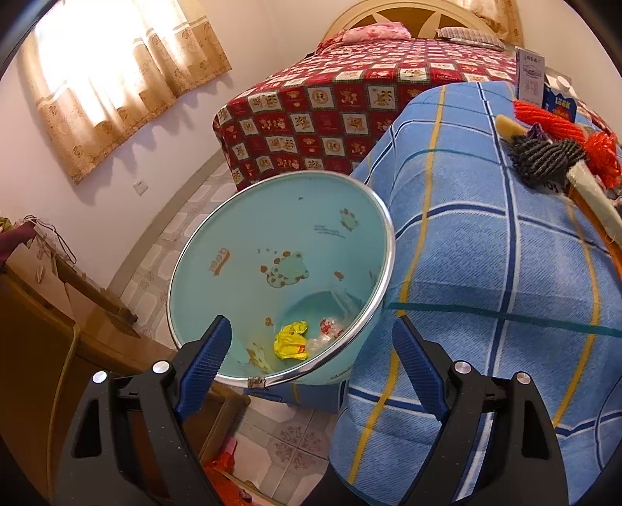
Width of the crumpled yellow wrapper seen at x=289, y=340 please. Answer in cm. 5.1 centimetres.
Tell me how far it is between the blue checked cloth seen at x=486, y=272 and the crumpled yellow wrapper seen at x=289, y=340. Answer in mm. 293 millimetres.
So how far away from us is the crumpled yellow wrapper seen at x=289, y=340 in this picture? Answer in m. 0.352 metres.
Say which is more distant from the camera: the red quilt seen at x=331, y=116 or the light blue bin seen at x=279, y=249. The red quilt.
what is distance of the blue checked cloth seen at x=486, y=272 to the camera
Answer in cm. 13.1 centimetres.
